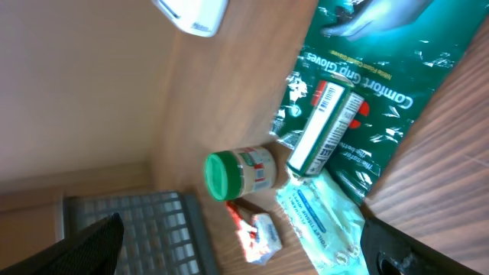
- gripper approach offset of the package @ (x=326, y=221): 119 mm.
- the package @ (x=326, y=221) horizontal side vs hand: Right.
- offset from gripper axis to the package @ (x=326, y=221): Right: 84 mm and down: 109 mm.
